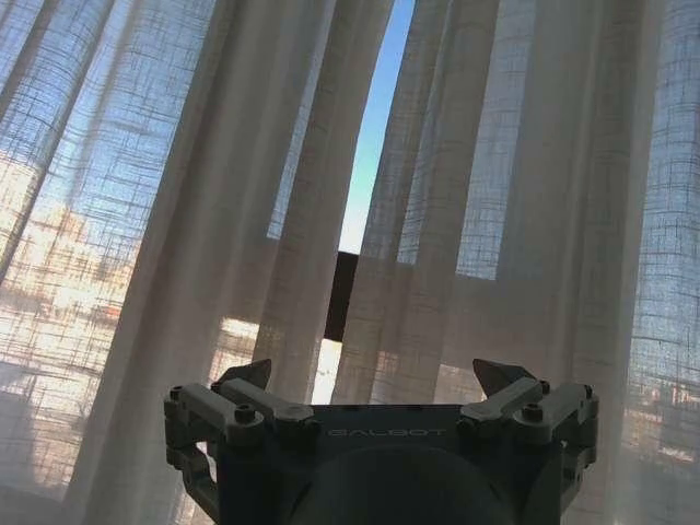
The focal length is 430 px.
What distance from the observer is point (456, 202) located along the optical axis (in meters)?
2.494

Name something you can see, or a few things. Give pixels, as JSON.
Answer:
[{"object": "black window frame bar", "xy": [340, 294]}]

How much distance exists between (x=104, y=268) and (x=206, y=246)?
0.736m

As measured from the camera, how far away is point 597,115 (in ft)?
8.499

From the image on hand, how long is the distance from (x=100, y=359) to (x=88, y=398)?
0.854 feet

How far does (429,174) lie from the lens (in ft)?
8.535

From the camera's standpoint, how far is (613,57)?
8.631 ft

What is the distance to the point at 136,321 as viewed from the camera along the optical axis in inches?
110.68

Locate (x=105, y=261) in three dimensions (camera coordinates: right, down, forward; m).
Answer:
(-1.689, -0.042, 2.939)

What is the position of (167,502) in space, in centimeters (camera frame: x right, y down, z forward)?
(-113.0, 144.3, 262.8)

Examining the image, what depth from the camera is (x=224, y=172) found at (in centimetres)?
294.1

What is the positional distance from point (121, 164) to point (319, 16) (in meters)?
1.761

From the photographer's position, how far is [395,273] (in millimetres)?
2547

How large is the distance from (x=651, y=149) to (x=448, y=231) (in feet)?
4.131

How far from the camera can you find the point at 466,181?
2.498 meters
